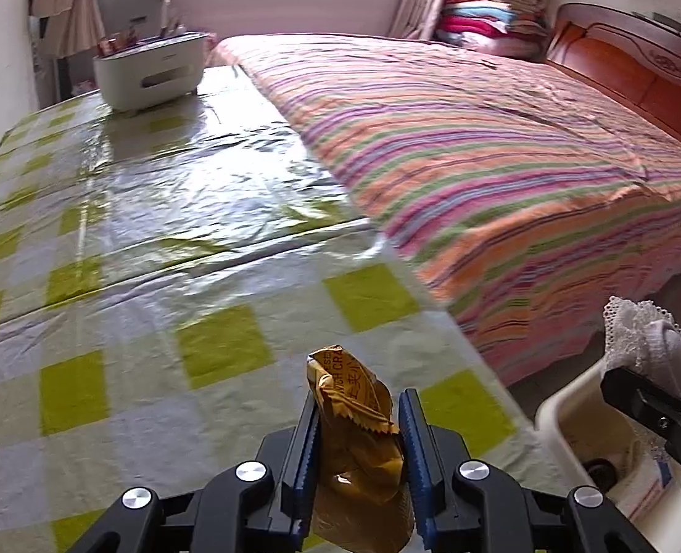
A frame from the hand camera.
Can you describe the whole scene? In a bedroom, a table with a green-and-white checked plastic covering stands beside a bed with a colorful striped cover and a wooden headboard. A black gripper in the foreground holds a crumpled golden-brown wrapper, and a white container sits at the far end of the table. At the lower right, part of another black gripper and some white lacy fabric are visible above a pale bin, and folded fabrics are stacked near the headboard.
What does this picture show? A black gripper holds a crumpled golden-brown wrapper over a table with a checked covering, next to a bed with a striped cover.
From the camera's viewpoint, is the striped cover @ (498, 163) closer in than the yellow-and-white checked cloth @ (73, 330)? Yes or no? no
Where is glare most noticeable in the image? On the shiny table covering
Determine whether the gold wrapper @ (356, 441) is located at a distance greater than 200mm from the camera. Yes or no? no
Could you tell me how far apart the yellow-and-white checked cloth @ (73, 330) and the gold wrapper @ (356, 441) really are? 245mm
